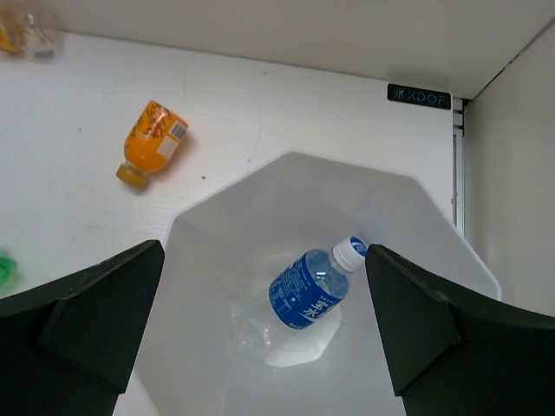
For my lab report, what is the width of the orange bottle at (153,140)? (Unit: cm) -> approximately 6.2 cm
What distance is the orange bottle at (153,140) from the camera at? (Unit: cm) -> approximately 46.2 cm
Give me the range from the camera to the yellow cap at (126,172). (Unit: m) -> approximately 0.478 m
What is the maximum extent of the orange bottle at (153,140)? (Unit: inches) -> approximately 4.7 in
